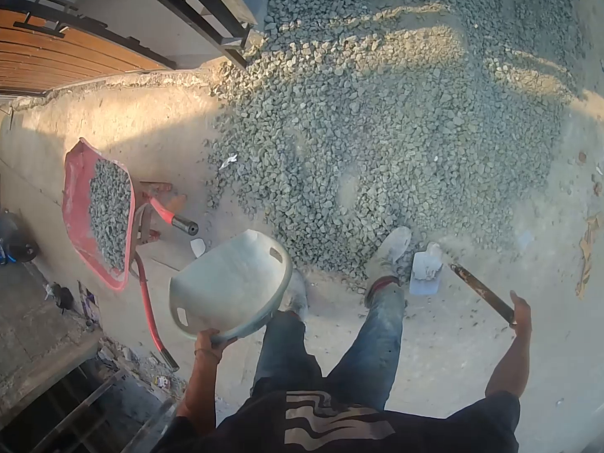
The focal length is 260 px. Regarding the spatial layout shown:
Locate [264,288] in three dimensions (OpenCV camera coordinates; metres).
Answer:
(-0.124, 0.205, 0.828)

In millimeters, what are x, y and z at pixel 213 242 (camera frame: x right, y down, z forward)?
(-500, 89, 1383)

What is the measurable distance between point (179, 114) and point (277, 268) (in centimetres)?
110.2

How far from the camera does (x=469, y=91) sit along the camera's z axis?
2.398ft

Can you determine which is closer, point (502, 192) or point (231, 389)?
point (502, 192)

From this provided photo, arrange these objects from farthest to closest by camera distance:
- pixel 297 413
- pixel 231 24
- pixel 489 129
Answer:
pixel 489 129 > pixel 231 24 > pixel 297 413

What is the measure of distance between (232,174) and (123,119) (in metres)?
1.03

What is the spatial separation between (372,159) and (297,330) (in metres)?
0.74

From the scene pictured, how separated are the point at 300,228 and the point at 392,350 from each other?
2.257ft

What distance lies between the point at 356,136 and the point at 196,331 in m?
0.94

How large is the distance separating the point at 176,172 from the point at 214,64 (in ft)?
2.13

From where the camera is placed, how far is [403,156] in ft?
3.10

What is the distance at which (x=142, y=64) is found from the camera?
3.490 feet

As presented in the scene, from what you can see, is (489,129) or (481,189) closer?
(489,129)

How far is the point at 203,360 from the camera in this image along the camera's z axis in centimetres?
48.0

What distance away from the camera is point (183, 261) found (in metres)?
1.43

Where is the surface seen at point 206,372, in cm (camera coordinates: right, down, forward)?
(-20.9, 31.2, 45.7)

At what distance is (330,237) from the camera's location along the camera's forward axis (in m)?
1.13

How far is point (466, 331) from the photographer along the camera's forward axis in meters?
1.18

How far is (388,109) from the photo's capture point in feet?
3.01

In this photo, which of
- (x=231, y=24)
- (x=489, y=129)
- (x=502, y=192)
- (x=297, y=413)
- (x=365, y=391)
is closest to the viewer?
(x=297, y=413)

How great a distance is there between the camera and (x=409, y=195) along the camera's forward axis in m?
1.03

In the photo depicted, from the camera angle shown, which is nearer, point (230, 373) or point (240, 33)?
point (240, 33)
